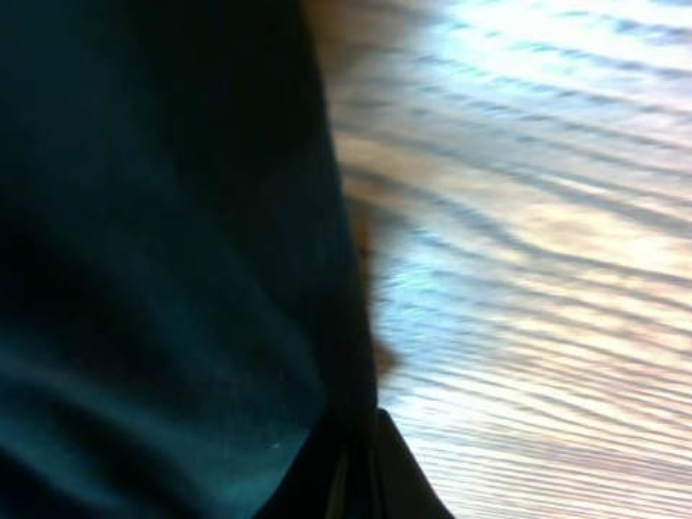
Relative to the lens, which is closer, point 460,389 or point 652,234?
point 652,234

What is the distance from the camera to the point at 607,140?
0.261ft

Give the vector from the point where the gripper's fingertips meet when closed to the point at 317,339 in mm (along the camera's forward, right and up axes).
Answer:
(11, -8, 16)

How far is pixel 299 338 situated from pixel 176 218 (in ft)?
0.122

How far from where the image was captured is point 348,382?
11.4 centimetres

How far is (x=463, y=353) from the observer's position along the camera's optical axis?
11.0 centimetres

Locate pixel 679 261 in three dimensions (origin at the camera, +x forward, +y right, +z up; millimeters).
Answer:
(94, 69, 0)

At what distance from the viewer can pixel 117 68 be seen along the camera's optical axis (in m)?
0.075

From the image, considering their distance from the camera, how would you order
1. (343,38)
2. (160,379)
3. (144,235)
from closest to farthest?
(343,38) → (144,235) → (160,379)

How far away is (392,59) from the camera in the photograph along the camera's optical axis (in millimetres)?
73

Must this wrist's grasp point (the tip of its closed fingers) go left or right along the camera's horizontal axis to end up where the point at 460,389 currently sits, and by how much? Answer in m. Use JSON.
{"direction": "right", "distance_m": 0.027}

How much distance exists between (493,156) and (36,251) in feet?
0.301

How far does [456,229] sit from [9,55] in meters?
0.081

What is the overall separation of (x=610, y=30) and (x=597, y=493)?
0.140m

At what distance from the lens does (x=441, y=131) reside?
3.13 inches

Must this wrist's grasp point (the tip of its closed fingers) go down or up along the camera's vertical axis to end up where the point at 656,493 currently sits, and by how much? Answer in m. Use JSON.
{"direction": "down", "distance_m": 0.041}

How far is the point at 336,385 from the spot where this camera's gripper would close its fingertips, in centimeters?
2.0

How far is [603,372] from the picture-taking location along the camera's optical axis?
4.47 inches

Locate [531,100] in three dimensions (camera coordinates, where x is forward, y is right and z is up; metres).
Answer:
(0.076, 0.031, 0.026)

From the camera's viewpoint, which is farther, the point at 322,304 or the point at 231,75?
the point at 322,304

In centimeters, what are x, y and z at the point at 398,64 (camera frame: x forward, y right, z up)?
(7.3, 0.8, 3.1)

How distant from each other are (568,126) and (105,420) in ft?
0.421

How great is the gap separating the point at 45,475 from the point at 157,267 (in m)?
0.088

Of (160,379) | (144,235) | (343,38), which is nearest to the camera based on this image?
(343,38)

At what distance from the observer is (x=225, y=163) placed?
0.275ft

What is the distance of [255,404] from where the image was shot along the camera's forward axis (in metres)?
0.118

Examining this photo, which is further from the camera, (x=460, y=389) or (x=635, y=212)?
(x=460, y=389)
